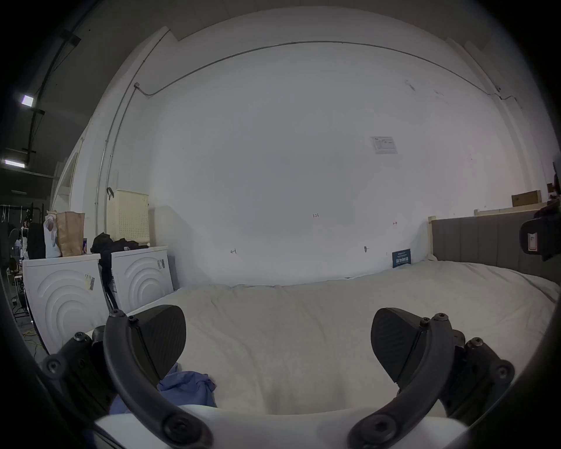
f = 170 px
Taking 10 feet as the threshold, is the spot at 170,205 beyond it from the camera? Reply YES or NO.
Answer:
NO
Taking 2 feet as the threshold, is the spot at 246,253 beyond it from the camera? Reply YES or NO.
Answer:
YES
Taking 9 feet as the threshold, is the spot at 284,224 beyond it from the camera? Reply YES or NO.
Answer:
NO
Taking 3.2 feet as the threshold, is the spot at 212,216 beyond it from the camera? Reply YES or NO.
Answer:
YES
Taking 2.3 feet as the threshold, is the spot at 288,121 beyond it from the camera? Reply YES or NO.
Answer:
YES
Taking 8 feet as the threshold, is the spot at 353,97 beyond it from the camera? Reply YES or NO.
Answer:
NO
